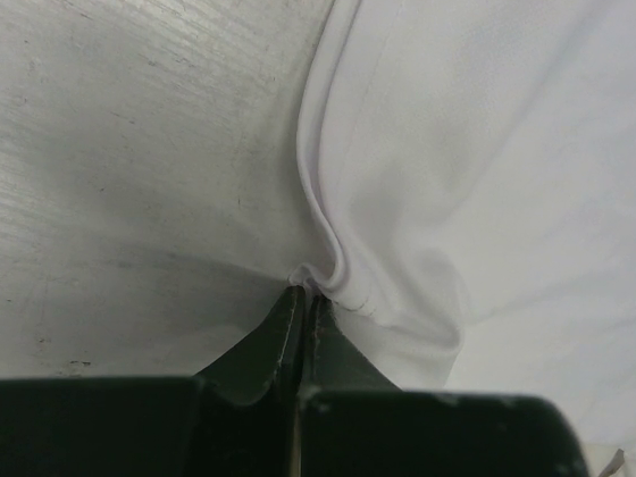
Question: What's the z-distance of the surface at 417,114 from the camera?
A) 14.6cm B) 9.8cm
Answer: A

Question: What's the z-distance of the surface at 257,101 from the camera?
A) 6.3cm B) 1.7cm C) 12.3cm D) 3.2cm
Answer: C

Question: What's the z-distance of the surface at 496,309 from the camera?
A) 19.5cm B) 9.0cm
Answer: A

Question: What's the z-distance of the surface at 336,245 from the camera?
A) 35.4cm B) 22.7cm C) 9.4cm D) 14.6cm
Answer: D

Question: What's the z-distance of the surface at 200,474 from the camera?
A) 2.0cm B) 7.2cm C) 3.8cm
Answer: C

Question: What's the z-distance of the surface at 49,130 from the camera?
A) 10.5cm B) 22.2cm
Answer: A

